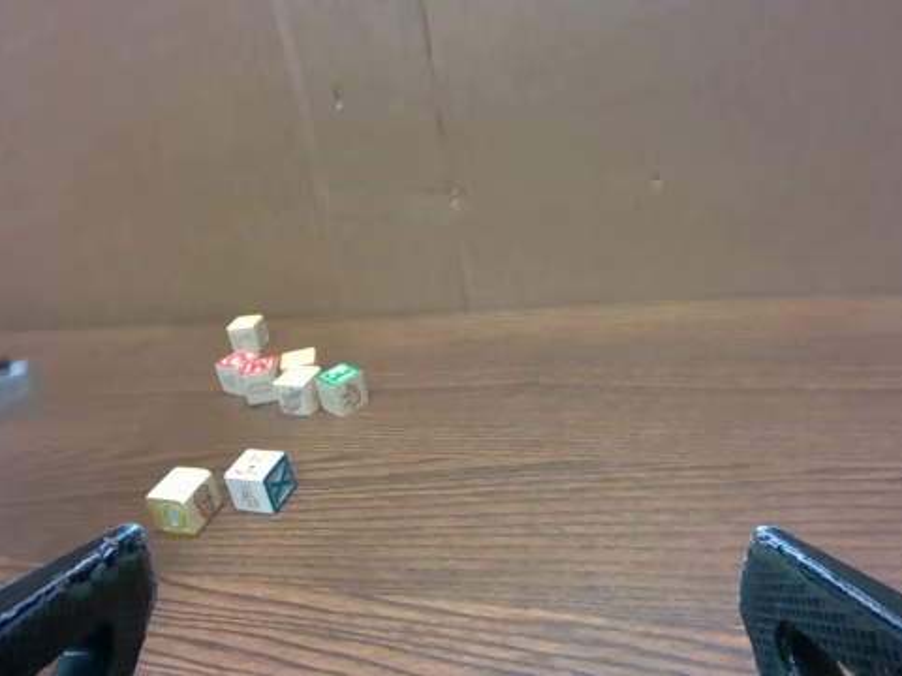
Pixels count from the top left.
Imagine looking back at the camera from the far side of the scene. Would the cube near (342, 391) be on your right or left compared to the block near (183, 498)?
left

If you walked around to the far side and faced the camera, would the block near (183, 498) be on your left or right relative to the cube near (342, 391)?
right

